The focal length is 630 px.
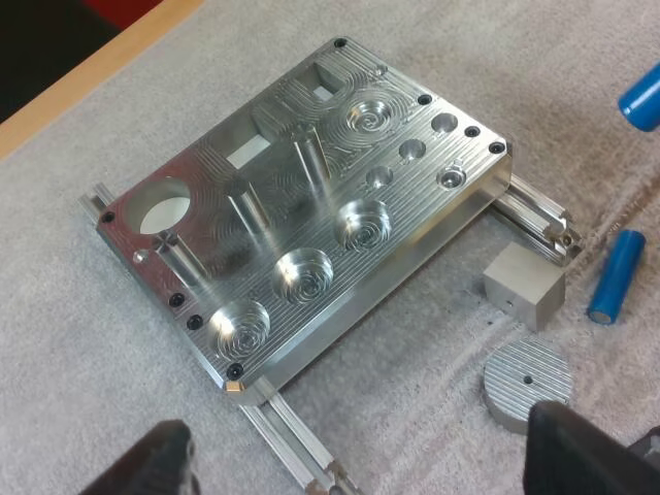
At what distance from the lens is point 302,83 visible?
48.8 cm

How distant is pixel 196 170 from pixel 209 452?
197mm

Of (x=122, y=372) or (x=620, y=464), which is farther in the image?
(x=122, y=372)

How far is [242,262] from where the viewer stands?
1.350ft

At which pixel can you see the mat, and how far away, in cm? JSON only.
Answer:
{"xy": [617, 276], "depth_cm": 40.2}

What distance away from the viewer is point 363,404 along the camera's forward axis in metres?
0.407

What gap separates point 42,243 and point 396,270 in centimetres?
31.1

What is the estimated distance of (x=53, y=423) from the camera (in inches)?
17.46

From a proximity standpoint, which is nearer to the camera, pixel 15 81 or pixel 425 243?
pixel 425 243

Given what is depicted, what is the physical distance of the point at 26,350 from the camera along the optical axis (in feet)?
1.571

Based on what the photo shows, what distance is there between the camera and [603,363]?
1.283ft

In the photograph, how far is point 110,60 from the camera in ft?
2.097

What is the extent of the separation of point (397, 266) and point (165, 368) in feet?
0.597

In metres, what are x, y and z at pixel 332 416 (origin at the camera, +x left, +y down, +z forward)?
(0.006, 0.102, 0.407)

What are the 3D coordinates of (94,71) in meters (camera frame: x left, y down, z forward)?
(0.248, -0.187, 0.634)

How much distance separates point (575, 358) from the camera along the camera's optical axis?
396 millimetres

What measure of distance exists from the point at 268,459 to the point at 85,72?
447 millimetres
